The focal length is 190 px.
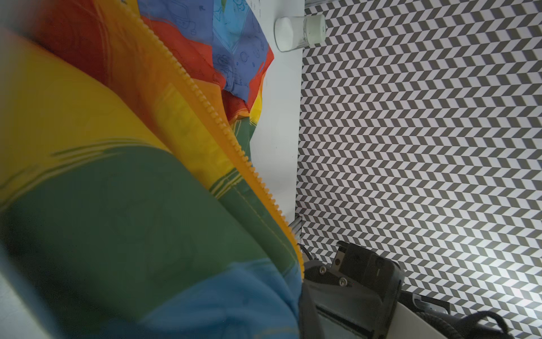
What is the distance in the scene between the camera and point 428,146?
0.567 metres

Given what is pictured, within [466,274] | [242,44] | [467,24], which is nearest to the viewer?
[242,44]

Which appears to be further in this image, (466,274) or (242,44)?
(466,274)

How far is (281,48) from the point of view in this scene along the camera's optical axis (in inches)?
19.20

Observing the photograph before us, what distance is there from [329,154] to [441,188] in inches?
13.68

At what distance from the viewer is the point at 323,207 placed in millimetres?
715

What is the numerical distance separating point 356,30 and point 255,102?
0.439 meters

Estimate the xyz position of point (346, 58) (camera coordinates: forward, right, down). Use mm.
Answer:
(601, 178, -376)

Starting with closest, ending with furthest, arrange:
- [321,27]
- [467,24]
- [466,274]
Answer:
[321,27] < [467,24] < [466,274]

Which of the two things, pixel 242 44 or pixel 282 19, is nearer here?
pixel 242 44

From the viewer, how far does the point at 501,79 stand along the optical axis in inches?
19.15

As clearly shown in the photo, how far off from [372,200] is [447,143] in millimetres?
259

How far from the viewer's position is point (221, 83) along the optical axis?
0.829 feet

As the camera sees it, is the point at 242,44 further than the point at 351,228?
No

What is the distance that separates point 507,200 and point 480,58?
36.8cm

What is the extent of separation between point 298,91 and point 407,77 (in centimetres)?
33.1

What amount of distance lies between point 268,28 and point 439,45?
0.462 m

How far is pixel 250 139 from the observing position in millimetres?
436

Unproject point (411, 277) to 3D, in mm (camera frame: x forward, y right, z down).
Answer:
(651, 409, 294)

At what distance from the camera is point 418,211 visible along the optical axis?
1.990ft

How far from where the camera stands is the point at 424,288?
2.109 feet

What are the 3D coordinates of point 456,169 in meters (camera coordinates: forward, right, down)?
(0.554, 0.480, -0.046)

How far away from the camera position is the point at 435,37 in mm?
517
